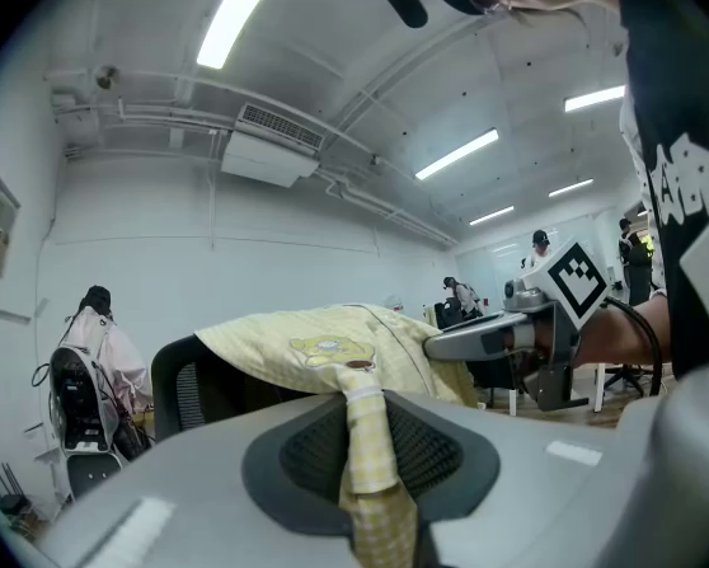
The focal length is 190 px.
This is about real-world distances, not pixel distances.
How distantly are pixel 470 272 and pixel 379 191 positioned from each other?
3.862 meters

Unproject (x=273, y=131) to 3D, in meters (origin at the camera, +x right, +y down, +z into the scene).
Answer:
(-0.776, -1.456, 1.506)

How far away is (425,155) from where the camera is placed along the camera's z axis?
2.947 meters

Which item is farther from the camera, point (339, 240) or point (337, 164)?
point (339, 240)

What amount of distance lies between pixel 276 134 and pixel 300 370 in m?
2.237

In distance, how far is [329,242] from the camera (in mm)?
2778

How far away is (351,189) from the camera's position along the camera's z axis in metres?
2.502

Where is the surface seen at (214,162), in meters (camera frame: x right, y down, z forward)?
(-1.618, -1.416, 1.750)

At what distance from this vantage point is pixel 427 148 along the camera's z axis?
278.5 cm

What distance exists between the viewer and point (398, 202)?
3802 mm

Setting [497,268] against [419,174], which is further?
[497,268]

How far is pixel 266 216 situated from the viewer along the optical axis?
2.184 meters

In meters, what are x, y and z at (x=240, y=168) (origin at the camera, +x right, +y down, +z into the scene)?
(-1.242, -1.268, 1.776)

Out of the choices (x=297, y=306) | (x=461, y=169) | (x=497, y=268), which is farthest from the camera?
(x=497, y=268)

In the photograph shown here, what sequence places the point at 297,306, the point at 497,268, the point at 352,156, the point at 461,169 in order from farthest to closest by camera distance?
1. the point at 497,268
2. the point at 461,169
3. the point at 352,156
4. the point at 297,306

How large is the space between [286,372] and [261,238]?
231.2cm

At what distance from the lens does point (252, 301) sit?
73.53 inches

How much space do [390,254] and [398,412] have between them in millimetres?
3806

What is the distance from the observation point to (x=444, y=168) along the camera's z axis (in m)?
3.304

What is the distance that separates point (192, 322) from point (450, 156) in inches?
133.57

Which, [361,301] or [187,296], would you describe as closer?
[187,296]

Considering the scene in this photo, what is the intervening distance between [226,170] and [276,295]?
1.503 m

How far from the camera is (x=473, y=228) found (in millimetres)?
5282
